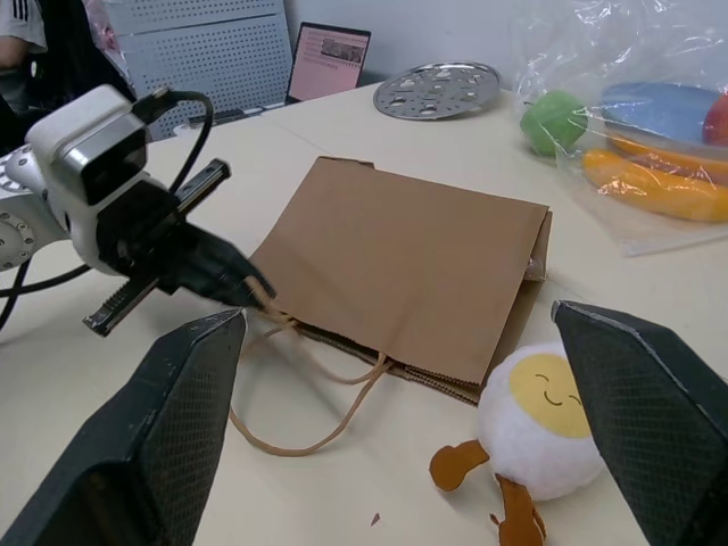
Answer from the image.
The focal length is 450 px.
Looking through the camera, the spot at x=427, y=122 is about 67.5 cm away.
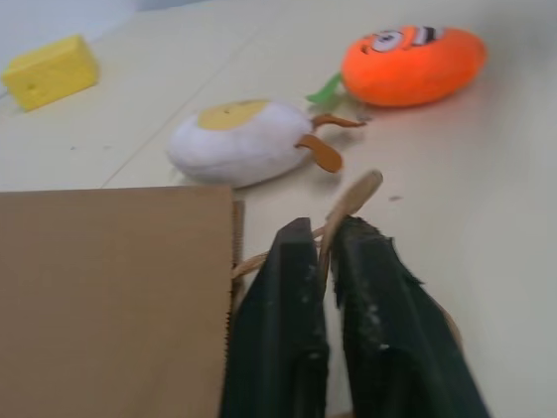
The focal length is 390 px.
Looking through the camera, the spot at x=104, y=147 is about 35.4 cm away.
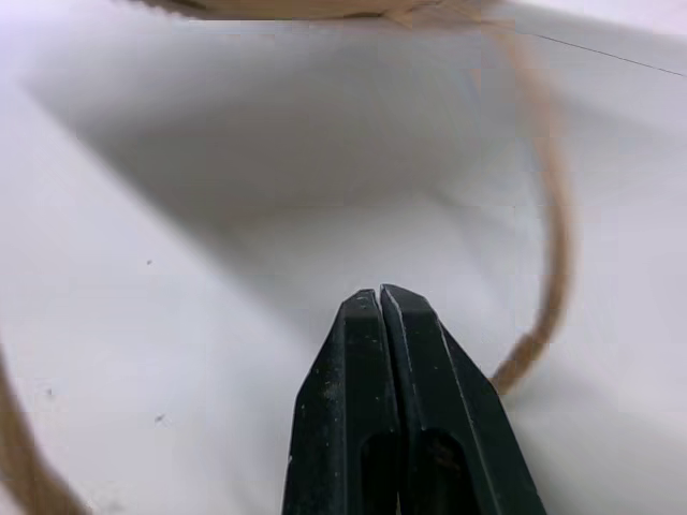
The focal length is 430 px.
Looking through the camera, the spot at x=466, y=411 is about 6.1 cm away.
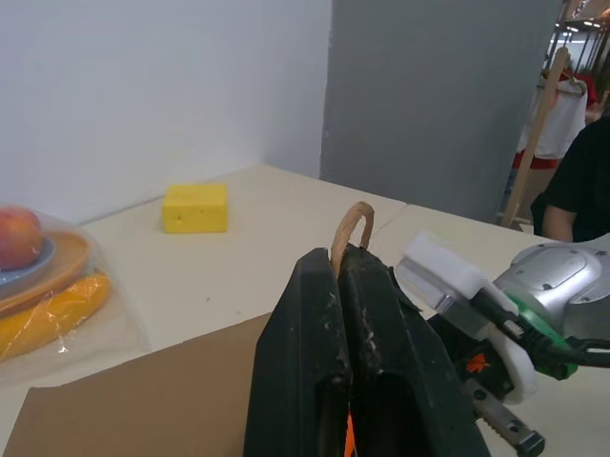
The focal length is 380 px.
Looking through the camera, the spot at x=491, y=397 is about 19.0 cm away.
